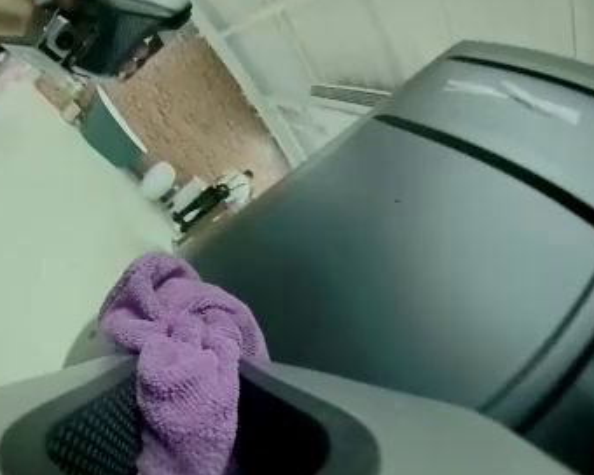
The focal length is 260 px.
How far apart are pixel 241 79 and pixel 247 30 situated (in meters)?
1.008

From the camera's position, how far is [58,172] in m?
1.860

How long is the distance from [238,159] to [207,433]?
5278 millimetres

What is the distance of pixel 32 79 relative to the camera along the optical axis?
2076mm

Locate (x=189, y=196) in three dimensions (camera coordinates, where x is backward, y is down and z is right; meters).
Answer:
(-4.411, -0.748, -1.882)

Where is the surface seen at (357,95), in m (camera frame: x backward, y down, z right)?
(-2.368, -1.278, 0.618)

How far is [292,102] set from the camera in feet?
11.648

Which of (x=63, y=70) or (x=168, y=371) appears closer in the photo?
(x=168, y=371)

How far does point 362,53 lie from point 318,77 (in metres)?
0.953

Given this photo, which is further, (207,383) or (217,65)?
(217,65)

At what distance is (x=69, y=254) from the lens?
1.489 metres

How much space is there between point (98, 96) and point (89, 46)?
13.318 feet

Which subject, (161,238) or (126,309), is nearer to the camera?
(126,309)

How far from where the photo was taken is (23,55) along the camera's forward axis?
0.129 metres

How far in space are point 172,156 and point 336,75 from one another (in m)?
3.097

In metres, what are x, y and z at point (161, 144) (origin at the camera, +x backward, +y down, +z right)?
(-4.042, -1.689, -2.288)

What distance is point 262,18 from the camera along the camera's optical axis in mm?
2649

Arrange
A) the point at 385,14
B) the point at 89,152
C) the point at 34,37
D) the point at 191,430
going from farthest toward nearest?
the point at 89,152 → the point at 385,14 → the point at 34,37 → the point at 191,430

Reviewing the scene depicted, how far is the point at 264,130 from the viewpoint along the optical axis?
193.98 inches

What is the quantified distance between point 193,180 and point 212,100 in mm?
1522

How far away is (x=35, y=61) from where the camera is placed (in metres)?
0.142

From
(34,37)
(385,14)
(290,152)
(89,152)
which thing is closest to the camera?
(34,37)

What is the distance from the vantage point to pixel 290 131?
4.771 m
